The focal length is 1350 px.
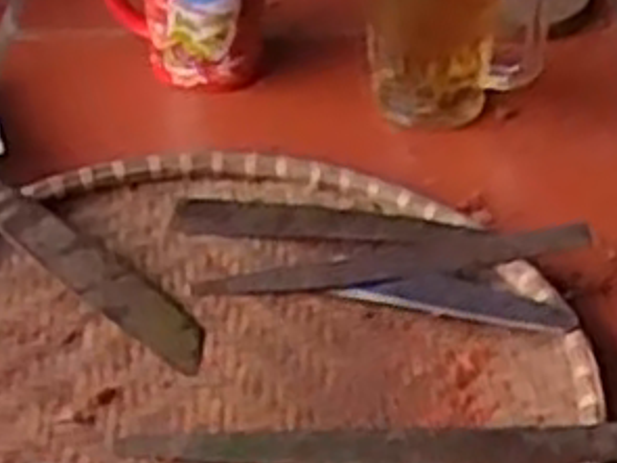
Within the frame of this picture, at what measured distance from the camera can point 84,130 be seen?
2.750 feet

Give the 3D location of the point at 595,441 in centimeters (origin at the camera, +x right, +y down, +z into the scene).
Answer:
(11.5, 8.4, 55.5)

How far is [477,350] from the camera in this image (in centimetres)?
63.0

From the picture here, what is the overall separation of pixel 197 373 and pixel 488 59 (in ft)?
0.869

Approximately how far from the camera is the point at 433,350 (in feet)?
2.078

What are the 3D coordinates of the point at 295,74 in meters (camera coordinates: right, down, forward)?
(-0.008, -0.098, 0.842)

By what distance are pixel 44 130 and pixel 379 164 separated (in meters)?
0.221

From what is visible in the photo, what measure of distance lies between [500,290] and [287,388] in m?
0.115

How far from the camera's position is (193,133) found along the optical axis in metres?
0.820

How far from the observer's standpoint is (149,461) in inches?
22.88

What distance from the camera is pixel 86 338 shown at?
0.646m

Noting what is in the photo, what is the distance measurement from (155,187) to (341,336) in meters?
0.146

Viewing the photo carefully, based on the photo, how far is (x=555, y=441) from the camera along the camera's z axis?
22.04 inches

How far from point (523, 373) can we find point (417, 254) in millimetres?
85

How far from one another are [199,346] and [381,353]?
0.085 meters

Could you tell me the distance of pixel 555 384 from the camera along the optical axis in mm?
608

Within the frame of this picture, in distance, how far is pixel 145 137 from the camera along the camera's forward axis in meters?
0.813

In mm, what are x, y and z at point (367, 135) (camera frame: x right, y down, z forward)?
(35, -58, 808)
